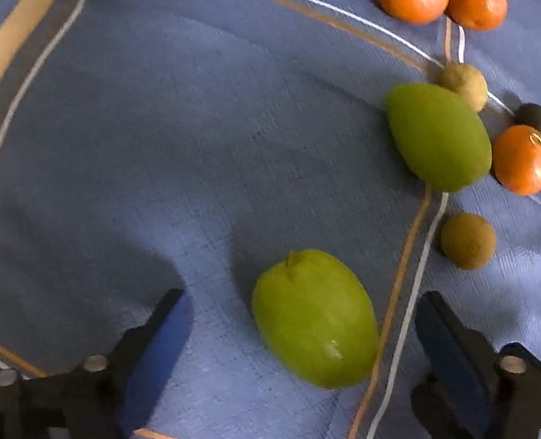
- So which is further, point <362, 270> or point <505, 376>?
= point <362, 270>
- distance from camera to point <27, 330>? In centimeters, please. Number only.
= 11.4
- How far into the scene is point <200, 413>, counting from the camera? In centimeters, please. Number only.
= 12.3
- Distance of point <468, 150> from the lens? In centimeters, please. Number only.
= 11.7
